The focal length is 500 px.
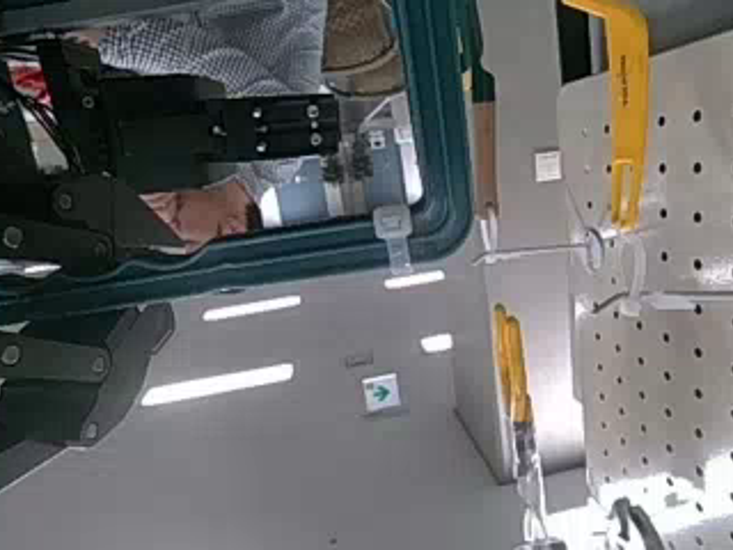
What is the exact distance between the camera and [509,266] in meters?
2.301

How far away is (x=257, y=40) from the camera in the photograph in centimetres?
102.7

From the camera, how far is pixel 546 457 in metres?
2.659

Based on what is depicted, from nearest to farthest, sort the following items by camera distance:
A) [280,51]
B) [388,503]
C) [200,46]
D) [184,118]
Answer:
[184,118] < [200,46] < [280,51] < [388,503]

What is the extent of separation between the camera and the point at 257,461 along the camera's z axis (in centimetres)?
278.4

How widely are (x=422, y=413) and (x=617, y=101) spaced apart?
9.409ft

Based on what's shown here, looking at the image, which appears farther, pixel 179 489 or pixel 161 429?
pixel 161 429

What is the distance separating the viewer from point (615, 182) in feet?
0.738

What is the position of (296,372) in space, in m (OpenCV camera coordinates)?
(-0.452, 0.637, 3.258)

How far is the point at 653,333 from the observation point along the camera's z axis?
13.57 inches

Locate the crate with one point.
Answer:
(424, 218)

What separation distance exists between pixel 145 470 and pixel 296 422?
2.845 ft

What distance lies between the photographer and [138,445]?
2.945 metres

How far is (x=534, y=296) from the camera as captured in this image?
2.349 meters

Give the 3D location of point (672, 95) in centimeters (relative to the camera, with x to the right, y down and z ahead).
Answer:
(18.2, -10.8, 28.8)

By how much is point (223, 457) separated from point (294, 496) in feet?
1.663

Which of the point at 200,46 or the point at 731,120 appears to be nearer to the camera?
the point at 731,120

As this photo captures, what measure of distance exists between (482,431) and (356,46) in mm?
2014
